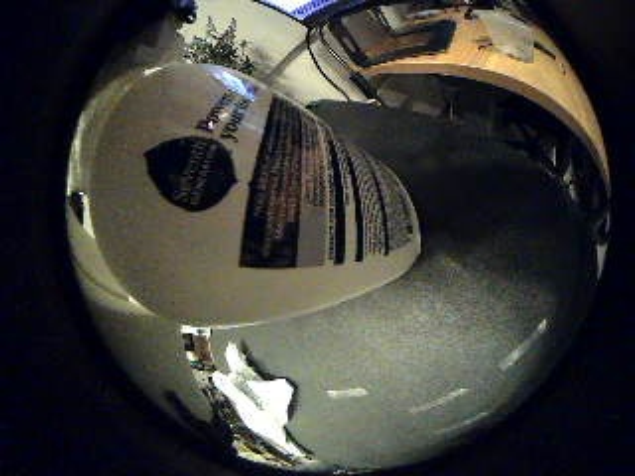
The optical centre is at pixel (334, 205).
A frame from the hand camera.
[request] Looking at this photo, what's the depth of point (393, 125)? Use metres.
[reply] 0.156 m
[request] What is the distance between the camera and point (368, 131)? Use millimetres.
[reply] 181 mm
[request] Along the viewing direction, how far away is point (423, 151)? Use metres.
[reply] 0.122 m
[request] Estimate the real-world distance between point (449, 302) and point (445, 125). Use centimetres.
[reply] 14.9 cm
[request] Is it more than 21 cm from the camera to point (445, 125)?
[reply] no
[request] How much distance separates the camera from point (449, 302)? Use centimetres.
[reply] 7.1 cm
